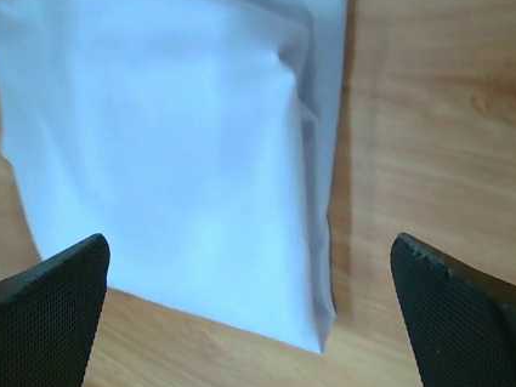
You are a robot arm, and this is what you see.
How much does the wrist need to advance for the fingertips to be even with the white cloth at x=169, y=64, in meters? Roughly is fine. Approximately 0.12 meters
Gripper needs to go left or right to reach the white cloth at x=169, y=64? Left
